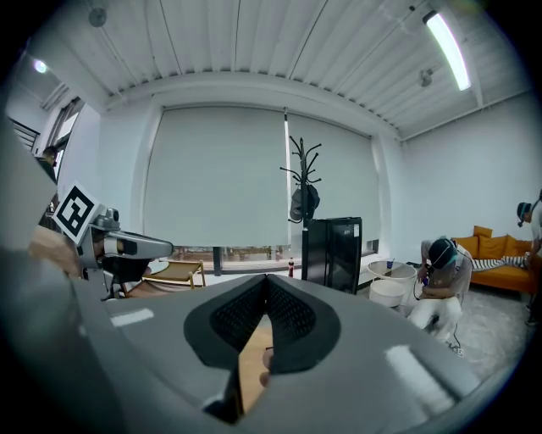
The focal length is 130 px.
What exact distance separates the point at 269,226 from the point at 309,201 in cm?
58.6

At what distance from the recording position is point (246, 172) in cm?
136.0

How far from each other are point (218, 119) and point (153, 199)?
121.7cm

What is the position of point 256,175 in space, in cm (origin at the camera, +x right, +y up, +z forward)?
(-13.3, 40.7, 138.0)

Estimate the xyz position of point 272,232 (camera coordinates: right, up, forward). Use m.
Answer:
(0.044, -0.228, 1.392)

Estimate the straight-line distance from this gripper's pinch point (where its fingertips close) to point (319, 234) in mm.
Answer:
984

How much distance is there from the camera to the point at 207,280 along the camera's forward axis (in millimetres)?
1160

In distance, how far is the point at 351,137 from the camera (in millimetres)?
1696

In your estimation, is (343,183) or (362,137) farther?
(362,137)

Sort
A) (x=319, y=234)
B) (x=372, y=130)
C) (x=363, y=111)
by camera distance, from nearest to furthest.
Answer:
1. (x=319, y=234)
2. (x=363, y=111)
3. (x=372, y=130)

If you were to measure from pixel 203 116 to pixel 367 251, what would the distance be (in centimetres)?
315.6

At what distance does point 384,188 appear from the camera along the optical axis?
5.440ft

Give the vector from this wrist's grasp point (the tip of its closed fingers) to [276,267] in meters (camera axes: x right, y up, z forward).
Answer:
(0.106, -0.614, 1.357)

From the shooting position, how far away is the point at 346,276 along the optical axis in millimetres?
909

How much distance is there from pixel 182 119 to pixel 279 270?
2234 mm

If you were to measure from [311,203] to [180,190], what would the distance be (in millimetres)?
1303

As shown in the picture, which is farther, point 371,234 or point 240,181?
point 371,234

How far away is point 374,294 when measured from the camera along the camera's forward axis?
1.013 meters

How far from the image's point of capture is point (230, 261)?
1.419m

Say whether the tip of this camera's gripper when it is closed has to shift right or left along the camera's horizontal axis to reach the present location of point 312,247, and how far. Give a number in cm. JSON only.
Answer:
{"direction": "right", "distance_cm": 39.8}

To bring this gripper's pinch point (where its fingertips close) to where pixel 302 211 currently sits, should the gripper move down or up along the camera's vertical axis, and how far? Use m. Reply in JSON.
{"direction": "up", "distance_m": 0.056}

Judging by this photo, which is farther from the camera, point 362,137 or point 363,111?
point 362,137

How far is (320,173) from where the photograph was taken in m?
1.523

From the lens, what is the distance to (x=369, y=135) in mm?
1765

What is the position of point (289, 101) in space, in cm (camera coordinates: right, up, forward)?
(27.8, 146.1, 137.1)

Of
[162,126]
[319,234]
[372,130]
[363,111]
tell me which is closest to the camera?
[319,234]

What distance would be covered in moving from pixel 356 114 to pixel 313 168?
1.230 m
